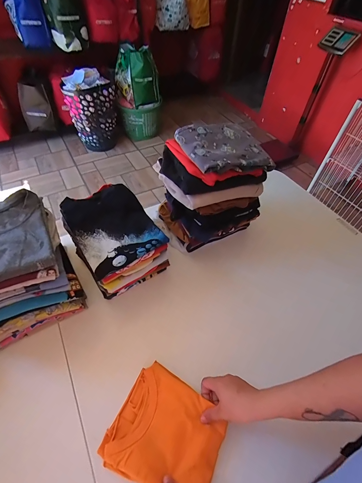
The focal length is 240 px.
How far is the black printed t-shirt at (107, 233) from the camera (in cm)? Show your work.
Opposite edges: (66, 197), (112, 273)
Physical size ≈ 20.5 cm
Size in pixels = √((112 - 66)² + (273 - 197)²) = 89 px
Depth = focal length × physical size / size in pixels = 240 × 20.5 / 89 = 55.3 cm
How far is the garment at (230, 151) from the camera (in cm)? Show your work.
Opposite edges: (175, 132), (274, 168)
Physical size ≈ 24.7 cm
Size in pixels = √((274 - 175)² + (168 - 132)²) = 105 px
Depth = focal length × physical size / size in pixels = 240 × 24.7 / 105 = 56.5 cm
